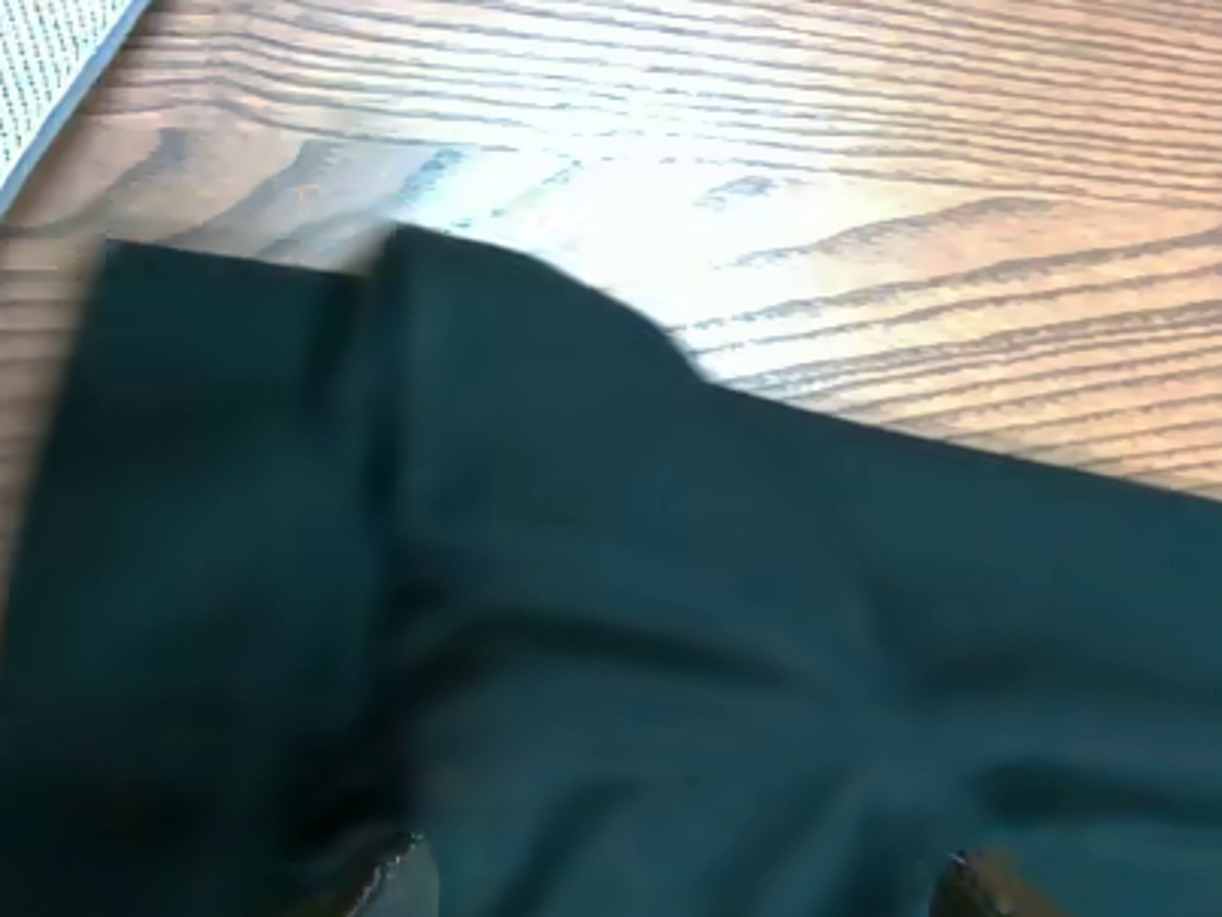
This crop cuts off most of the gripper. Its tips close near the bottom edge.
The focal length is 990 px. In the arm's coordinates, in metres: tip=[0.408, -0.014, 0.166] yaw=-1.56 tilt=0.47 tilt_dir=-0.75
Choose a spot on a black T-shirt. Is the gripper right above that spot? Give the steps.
Black T-shirt: pixel (775, 688)
Spot straight below the gripper: (470, 594)
Offset right in the image ≈ 0.086 m
Offset up in the image ≈ -0.031 m
Image right, in the arm's axes = (cos(yaw), sin(yaw)) = (cos(-1.56), sin(-1.56)) = (0.011, -1.000)
Image up, in the arm's axes = (-sin(yaw), cos(yaw)) = (1.000, 0.011)
Move = offset right * image right + offset up * image up = 0.086 * (0.011, -1.000) + (-0.031) * (1.000, 0.011) = (-0.030, -0.086) m
Target = tip + move = (0.408, -0.014) + (-0.030, -0.086) = (0.378, -0.100) m
Distance to move = sqrt((-0.030)^2 + (-0.086)^2) = 0.091 m
Lined up (within 0.02 m)? 0.091 >= 0.02, so no
